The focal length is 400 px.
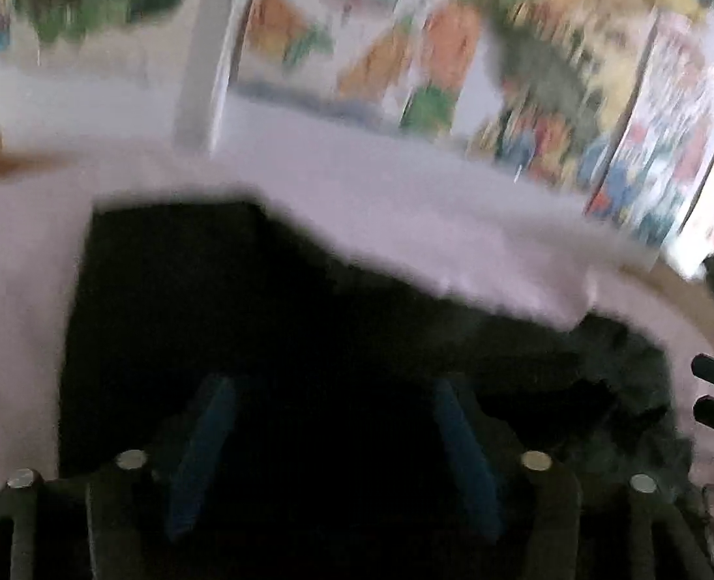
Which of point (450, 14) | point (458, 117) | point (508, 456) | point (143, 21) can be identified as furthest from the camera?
point (458, 117)

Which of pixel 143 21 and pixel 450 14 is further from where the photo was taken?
pixel 450 14

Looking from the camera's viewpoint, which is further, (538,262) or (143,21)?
(538,262)

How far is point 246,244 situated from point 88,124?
34.8 centimetres

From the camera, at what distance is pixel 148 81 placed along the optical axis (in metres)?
0.362

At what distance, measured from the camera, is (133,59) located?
0.342 meters

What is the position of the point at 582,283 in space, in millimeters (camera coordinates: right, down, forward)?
(299, -6, 468)

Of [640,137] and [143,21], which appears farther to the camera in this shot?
[640,137]

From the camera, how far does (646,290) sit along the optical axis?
1.636 ft

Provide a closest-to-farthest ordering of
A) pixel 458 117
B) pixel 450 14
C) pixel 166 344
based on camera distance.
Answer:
pixel 166 344, pixel 450 14, pixel 458 117

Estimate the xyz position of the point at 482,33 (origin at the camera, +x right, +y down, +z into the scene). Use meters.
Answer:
(0.154, -0.301, 0.386)

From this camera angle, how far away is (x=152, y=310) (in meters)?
0.168

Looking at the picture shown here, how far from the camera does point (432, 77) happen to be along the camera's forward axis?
41.4cm

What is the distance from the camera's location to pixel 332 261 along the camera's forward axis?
0.778 feet

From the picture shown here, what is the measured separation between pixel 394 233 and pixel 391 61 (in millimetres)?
200

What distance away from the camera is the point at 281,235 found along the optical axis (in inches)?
9.26

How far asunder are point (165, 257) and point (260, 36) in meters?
0.298

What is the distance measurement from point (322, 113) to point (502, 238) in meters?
0.271

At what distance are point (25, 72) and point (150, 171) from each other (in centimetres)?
29.2

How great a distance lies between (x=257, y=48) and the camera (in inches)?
14.14

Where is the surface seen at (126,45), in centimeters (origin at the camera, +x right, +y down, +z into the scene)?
(-25.4, -27.3, 33.0)

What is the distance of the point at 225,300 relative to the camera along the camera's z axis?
0.188 metres

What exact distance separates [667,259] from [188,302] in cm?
77.0
